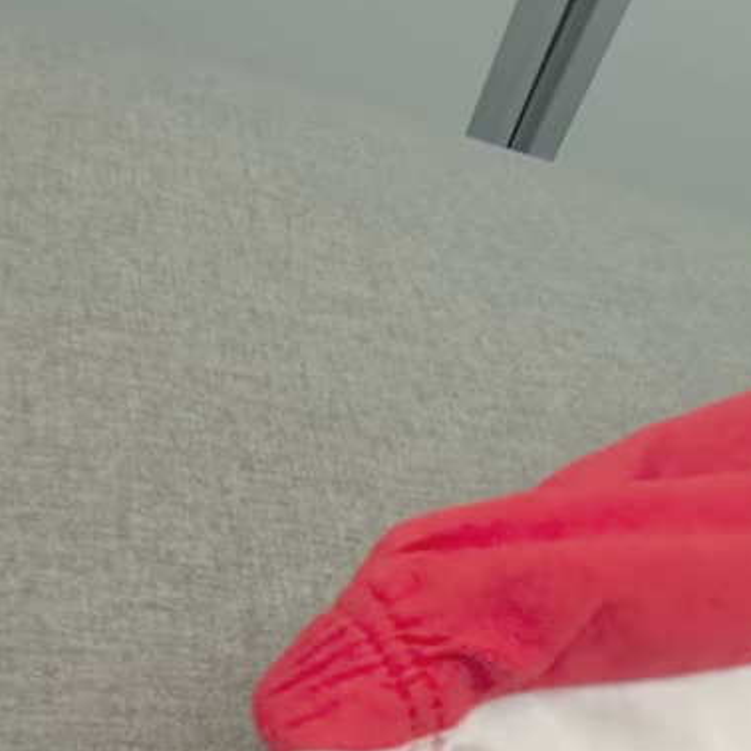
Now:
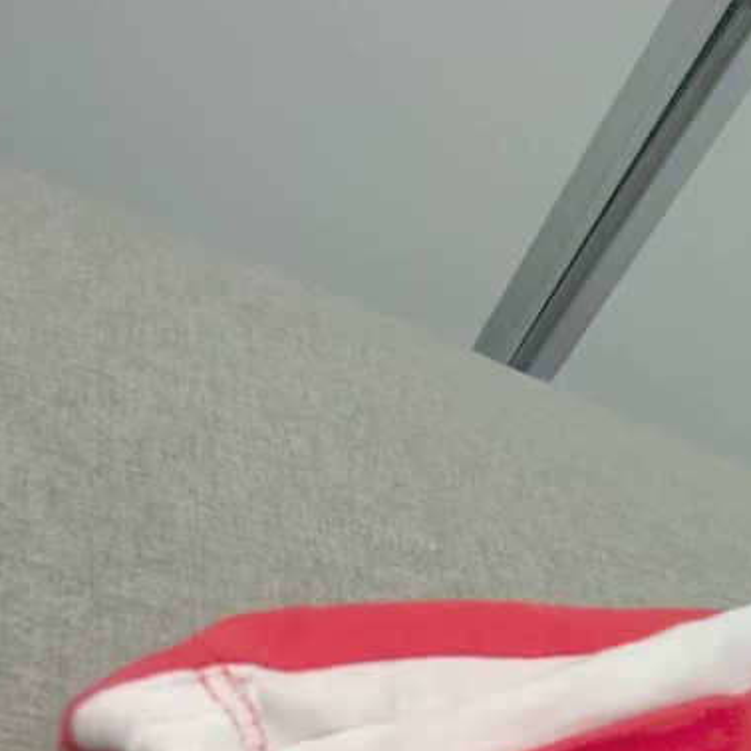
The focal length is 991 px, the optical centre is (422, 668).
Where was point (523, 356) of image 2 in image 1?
[523, 132]
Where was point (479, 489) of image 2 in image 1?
[421, 247]
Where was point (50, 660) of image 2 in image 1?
[17, 402]
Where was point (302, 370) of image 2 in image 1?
[245, 153]
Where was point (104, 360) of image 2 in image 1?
[52, 159]
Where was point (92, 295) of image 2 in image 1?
[39, 103]
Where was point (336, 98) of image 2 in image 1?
out of view
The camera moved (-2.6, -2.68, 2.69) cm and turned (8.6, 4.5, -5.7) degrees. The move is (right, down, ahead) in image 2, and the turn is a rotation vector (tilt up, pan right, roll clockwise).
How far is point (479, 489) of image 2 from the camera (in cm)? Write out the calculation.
Match in image 1: (421, 247)
Lens distortion: small
Without the rotation = (421, 247) rotated by (-8.6, -4.5, 5.7) degrees = (378, 411)
Shift in x = 378 - 479 = -101 px
Pixels from centre = 378 - 422 = -44 px
Depth = (focal length · move right - pixels from centre · move ahead) / shift = (991 · (-2.6) - (-44) · 2.69) / (-101) = (-2576.6 - (-118.36)) / (-101) = -2458.24 / (-101) = 24.3 cm
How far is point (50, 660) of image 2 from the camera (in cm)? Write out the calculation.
Match in image 1: (17, 402)
Lens distortion: small
Without the rotation = (17, 402) rotated by (-8.6, -4.5, 5.7) degrees = (-41, 507)
Shift in y = 507 - 660 = -153 px
Pixels from centre = 507 - 668 = -161 px
Depth = (focal length · move down - pixels from centre · move ahead) / shift = (991 · (-2.68) - (-161) · 2.69) / (-153) = (-2655.88 - (-433.09)) / (-153) = -2222.79 / (-153) = 14.5 cm
